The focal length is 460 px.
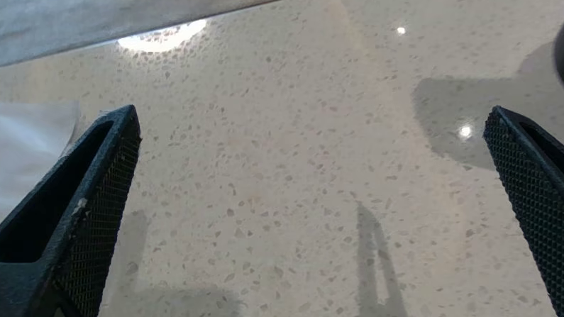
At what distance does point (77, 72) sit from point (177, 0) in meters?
1.478

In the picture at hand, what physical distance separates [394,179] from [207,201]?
95 mm

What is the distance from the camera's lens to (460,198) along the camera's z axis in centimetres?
22.2

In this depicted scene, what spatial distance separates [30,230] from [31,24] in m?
1.884

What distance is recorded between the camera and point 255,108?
0.266 m

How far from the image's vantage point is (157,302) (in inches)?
8.10

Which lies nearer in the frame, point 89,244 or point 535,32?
point 89,244

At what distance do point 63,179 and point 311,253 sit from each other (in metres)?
0.138

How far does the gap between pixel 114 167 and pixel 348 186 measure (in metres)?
0.147

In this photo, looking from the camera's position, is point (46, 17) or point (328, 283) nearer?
point (328, 283)

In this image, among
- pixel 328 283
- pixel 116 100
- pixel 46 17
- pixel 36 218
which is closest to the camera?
pixel 36 218

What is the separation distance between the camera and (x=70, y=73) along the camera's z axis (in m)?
0.294

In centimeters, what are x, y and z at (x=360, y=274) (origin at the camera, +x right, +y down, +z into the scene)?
(3.5, 5.1, 20.6)

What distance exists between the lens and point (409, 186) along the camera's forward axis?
22.9 centimetres

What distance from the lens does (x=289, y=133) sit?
0.830 ft

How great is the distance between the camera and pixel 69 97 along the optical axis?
282mm

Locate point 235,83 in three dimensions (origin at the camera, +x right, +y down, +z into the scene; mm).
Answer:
(-28, -46, 278)

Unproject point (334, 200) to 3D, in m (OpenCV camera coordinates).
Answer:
(0.026, 0.020, 0.227)

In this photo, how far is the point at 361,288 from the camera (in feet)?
0.663

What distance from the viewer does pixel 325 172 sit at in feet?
0.777

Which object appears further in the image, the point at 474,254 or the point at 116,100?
the point at 116,100

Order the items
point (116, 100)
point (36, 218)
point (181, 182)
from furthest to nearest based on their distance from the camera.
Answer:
1. point (116, 100)
2. point (181, 182)
3. point (36, 218)

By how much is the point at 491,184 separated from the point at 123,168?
18.3cm
